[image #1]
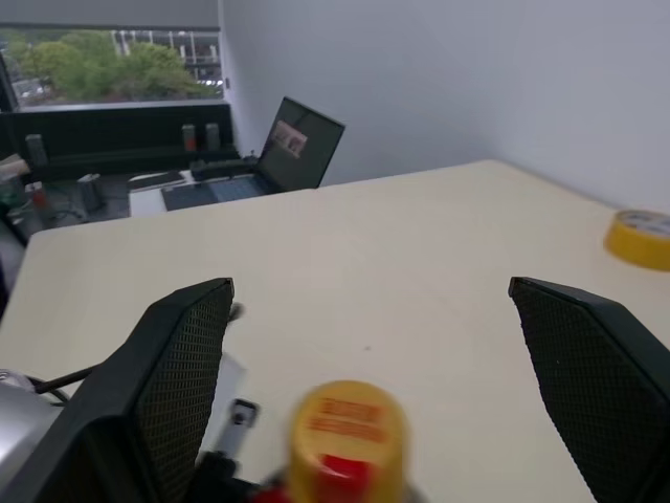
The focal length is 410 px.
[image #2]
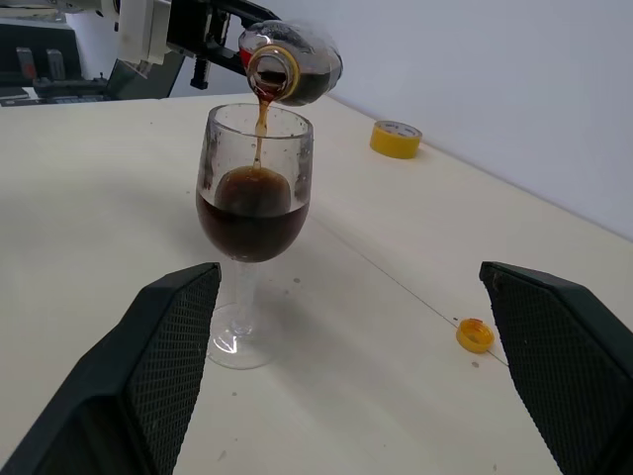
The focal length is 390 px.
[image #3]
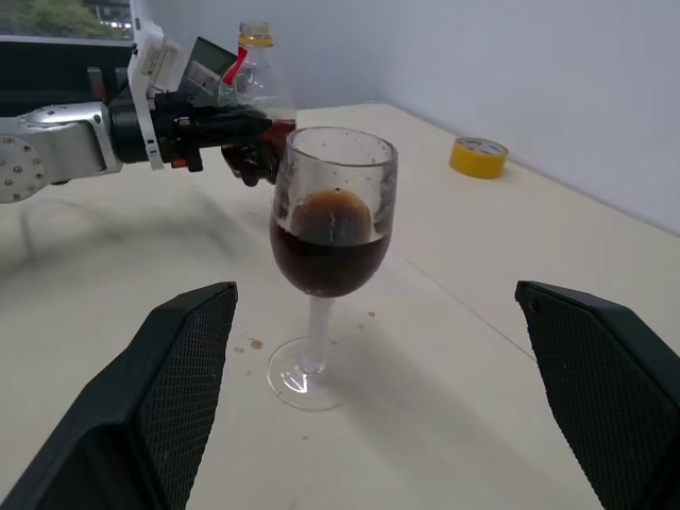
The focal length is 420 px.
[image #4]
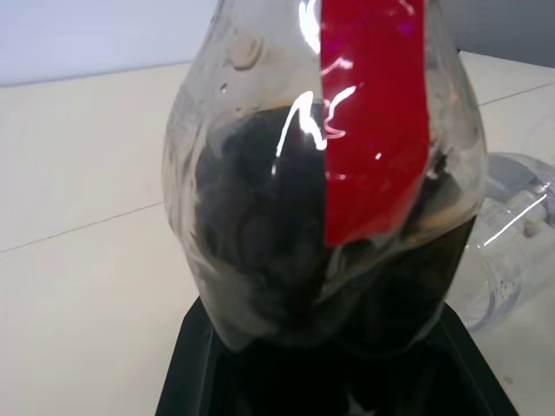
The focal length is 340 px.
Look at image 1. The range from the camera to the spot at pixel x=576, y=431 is 76 mm.
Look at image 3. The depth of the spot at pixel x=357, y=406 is 290 mm.
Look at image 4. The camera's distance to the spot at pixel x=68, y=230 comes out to 220 mm.
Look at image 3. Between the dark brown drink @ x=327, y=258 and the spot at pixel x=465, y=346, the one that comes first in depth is the dark brown drink @ x=327, y=258.
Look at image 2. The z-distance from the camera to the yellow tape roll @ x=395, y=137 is 667 mm.
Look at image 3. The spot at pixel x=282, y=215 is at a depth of 230 mm.
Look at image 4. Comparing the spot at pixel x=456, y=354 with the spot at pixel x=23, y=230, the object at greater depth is the spot at pixel x=23, y=230.
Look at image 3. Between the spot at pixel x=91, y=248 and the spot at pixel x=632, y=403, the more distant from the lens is the spot at pixel x=91, y=248.
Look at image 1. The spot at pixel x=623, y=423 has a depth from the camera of 64 mm.
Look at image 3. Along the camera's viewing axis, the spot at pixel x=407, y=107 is 910 mm out.
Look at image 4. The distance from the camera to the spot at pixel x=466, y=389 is 59 mm.
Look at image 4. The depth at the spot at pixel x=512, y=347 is 154 mm.
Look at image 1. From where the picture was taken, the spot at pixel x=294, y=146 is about 951 mm away.
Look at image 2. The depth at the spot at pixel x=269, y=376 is 283 mm.
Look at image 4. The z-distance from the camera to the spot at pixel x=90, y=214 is 234 mm.
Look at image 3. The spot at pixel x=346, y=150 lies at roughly 249 mm from the camera.
